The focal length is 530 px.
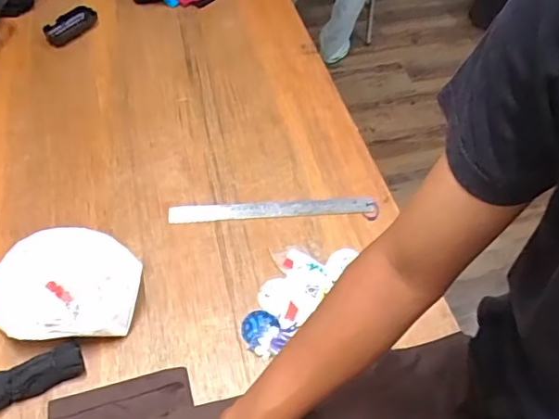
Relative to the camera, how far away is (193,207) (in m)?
0.839

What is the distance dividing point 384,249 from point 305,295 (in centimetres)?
32.9

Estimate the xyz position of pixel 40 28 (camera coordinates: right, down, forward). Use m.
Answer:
(-0.474, -0.359, 1.036)

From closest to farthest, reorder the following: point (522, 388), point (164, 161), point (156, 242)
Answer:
point (522, 388) < point (156, 242) < point (164, 161)

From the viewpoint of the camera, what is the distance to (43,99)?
962mm

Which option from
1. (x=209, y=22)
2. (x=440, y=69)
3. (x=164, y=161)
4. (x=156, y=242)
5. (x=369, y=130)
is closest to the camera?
(x=156, y=242)

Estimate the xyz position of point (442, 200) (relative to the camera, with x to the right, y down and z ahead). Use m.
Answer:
(0.121, -0.007, 0.392)

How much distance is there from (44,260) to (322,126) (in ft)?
1.694

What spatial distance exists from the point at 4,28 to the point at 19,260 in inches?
23.07

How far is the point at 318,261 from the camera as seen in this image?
31.32 inches

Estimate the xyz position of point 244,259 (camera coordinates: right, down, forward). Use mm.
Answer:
(-53, 75, 796)

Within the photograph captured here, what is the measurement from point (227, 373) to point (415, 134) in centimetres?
162.5

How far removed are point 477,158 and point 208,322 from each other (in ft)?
1.570

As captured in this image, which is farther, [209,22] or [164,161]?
[209,22]

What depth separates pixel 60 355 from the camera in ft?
2.187

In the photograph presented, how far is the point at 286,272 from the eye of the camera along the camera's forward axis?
782 millimetres

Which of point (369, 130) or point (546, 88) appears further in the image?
point (369, 130)

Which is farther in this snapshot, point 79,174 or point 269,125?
point 269,125

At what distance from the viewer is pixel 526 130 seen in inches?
12.61

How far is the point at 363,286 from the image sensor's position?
463 mm

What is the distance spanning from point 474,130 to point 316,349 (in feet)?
0.774

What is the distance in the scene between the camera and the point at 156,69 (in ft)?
3.431

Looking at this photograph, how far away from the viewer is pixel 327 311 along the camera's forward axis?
18.99 inches
